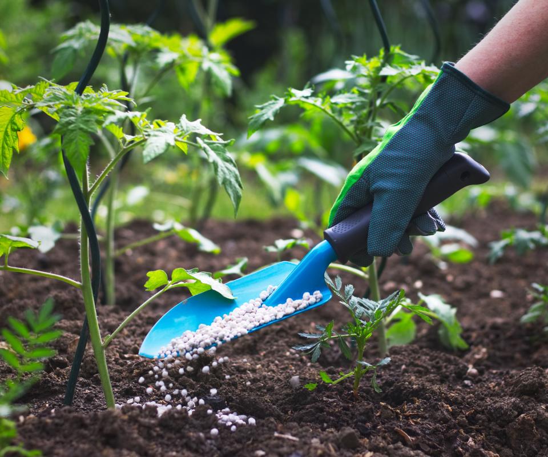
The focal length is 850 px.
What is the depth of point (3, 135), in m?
0.606
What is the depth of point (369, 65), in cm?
71.9
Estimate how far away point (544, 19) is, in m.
0.629
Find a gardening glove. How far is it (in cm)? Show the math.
Position in the image: (412, 161)
Edges: (351, 259), (469, 79)
Apparent span = √((469 - 351)² + (259 - 79)²) = 215 px
Actual span ≈ 16.7 cm
Distance = focal length · actual span / apparent span = 850 · 16.7 / 215 = 66.0 cm
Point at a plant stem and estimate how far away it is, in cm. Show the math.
Position in the image: (92, 305)
Edges: (85, 169), (107, 406)
Apparent span = √((107 - 85)² + (406 - 169)²) = 238 px
Actual span ≈ 17.2 cm
Distance = focal length · actual span / apparent span = 850 · 17.2 / 238 = 61.4 cm
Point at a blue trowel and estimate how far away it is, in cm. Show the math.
Position in the image: (307, 267)
Edges: (139, 352), (484, 169)
Apparent span = √((484 - 139)² + (352 - 169)²) = 391 px
Actual span ≈ 31.3 cm
Distance = focal length · actual span / apparent span = 850 · 31.3 / 391 = 68.0 cm
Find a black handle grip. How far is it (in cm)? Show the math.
Position in the image: (432, 197)
Edges: (331, 245), (481, 165)
Apparent span = √((481 - 331)² + (245 - 165)²) = 170 px
Actual span ≈ 13.5 cm
Distance = focal length · actual span / apparent span = 850 · 13.5 / 170 = 67.5 cm
